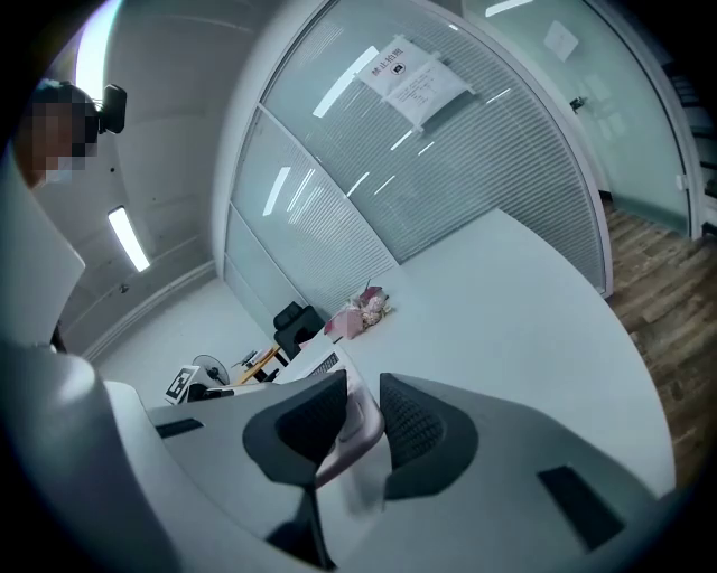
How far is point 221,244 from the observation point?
2.238m

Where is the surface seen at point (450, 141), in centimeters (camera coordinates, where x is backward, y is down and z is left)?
(-58.2, -69.0, -41.4)

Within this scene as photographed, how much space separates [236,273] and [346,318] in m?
2.899

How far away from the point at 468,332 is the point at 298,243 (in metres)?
1.444

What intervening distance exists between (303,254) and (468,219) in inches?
50.06

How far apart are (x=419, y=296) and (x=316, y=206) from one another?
1.010m

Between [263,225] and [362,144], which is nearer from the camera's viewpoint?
[362,144]

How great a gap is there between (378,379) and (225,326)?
3.934 metres

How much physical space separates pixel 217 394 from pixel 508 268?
20.28 inches

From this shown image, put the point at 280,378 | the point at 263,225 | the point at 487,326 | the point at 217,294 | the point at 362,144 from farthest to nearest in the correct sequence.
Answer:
the point at 217,294
the point at 263,225
the point at 362,144
the point at 280,378
the point at 487,326

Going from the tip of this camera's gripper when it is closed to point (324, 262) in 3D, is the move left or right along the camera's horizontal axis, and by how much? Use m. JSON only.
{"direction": "left", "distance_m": 0.298}

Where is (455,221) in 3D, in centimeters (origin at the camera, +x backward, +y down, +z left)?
(-77.1, -35.4, -48.1)

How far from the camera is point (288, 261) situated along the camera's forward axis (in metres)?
1.590

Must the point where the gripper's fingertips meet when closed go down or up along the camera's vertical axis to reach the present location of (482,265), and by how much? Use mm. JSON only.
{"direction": "up", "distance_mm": 111}

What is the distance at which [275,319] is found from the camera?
1.686 metres

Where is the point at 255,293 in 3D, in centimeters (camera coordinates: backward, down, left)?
(-245.3, 6.4, 168.6)

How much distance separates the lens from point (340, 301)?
4.982ft

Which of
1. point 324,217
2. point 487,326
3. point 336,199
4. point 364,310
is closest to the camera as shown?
point 487,326

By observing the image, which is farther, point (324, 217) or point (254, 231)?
point (254, 231)

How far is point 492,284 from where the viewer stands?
0.279 meters

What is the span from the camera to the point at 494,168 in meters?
0.554

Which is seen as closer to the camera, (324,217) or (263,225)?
(324,217)

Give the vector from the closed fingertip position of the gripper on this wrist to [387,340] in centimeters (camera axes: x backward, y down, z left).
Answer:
(-28.2, 6.8, -6.7)

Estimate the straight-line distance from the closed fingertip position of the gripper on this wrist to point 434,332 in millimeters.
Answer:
239

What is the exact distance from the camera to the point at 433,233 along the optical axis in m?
0.859

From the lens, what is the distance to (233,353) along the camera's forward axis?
9.350ft

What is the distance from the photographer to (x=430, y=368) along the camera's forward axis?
9.12 inches
